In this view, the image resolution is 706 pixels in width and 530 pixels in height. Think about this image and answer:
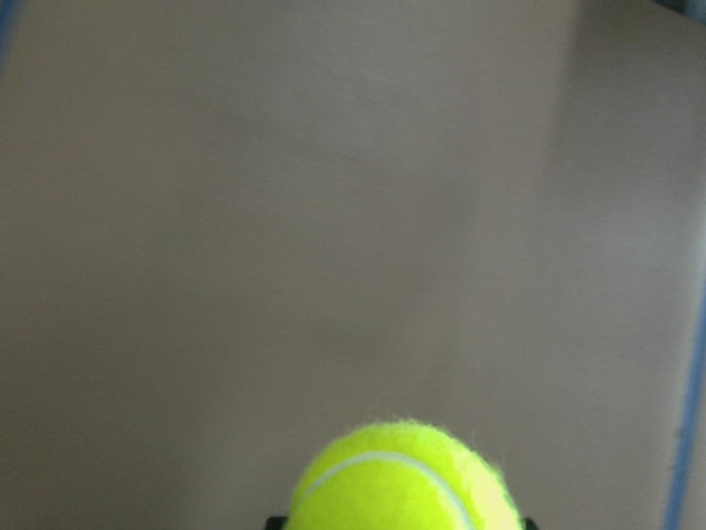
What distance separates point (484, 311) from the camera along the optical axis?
273 millimetres

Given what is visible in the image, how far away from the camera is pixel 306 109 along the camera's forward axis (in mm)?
260

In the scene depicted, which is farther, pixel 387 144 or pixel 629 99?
pixel 629 99

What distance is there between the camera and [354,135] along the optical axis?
10.41 inches

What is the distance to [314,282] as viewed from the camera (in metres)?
0.255

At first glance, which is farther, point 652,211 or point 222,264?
point 652,211

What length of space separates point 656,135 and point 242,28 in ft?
0.803

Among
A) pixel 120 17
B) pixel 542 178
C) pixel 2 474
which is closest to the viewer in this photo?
pixel 2 474

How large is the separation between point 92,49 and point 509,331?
25.2 centimetres

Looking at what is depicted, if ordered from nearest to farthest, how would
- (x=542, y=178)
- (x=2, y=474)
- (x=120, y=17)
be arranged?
(x=2, y=474) < (x=120, y=17) < (x=542, y=178)

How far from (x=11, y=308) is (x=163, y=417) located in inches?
3.28

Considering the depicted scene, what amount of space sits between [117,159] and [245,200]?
0.062m

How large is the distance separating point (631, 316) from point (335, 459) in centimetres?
21.4

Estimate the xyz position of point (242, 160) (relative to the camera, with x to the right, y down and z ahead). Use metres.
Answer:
(-0.055, -0.051, 0.252)

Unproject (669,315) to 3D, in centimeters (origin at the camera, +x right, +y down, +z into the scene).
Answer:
(18.3, 3.0, 29.6)

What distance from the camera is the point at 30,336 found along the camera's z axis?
22.8 centimetres

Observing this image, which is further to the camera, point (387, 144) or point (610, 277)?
point (610, 277)

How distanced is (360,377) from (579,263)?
139 millimetres

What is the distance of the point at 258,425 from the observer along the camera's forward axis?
246 millimetres

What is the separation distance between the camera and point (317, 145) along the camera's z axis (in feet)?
0.854

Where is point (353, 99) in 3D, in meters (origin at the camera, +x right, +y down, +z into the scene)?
(0.000, -0.085, 0.266)

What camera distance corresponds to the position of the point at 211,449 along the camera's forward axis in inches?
9.47

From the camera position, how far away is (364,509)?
0.431 ft
